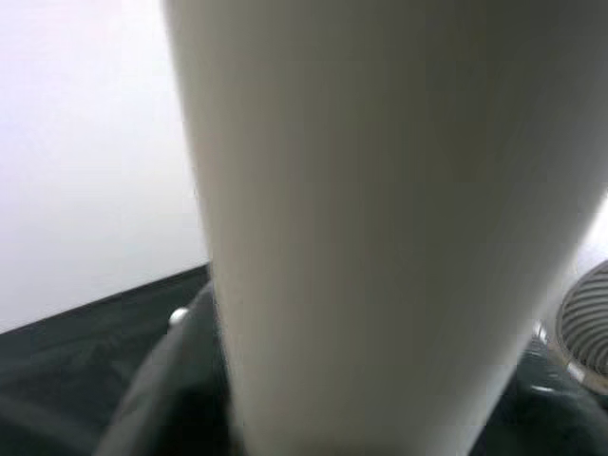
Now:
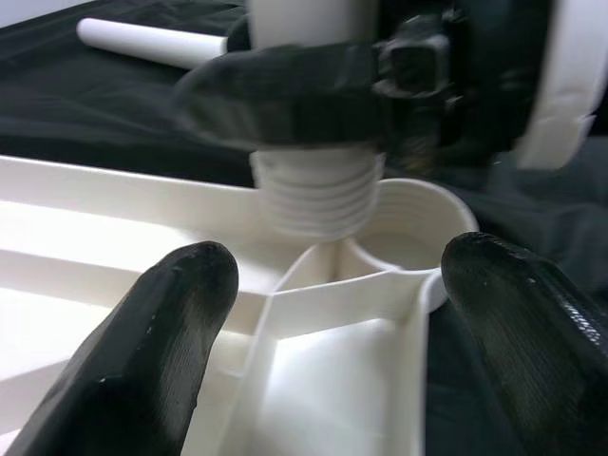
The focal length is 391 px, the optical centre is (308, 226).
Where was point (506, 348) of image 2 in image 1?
on the gripper
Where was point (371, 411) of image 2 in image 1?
out of view
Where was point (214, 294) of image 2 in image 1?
on the gripper
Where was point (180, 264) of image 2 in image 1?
on the gripper
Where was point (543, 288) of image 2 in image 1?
on the gripper
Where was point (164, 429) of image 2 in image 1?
on the gripper
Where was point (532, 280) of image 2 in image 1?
on the gripper
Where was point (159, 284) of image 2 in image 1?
on the gripper
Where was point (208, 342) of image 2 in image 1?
on the gripper
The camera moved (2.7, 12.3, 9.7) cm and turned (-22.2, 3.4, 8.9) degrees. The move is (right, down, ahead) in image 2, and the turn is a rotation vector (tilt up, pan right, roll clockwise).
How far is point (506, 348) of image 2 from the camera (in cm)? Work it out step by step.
Same point in image 1: it moves with the camera, so can't triangulate
Depth by eye ≈ 7.1 cm
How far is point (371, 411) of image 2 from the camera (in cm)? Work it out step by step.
Same point in image 1: out of view, so can't triangulate
Depth by eye ≈ 15.5 cm
